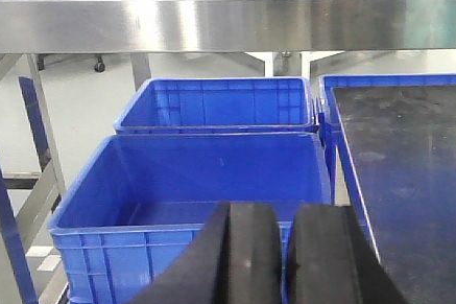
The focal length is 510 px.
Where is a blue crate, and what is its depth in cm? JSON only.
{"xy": [148, 190], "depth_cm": 115.4}
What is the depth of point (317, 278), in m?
0.089
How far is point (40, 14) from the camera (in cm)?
55.7
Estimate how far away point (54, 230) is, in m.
0.820
